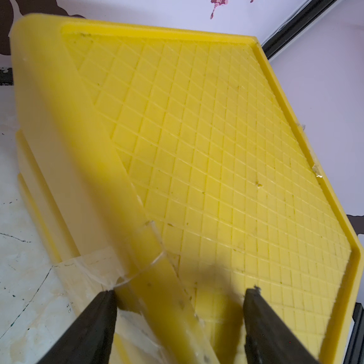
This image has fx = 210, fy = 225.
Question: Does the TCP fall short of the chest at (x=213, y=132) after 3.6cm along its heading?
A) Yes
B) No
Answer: A

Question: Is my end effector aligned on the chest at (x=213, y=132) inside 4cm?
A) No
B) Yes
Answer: A

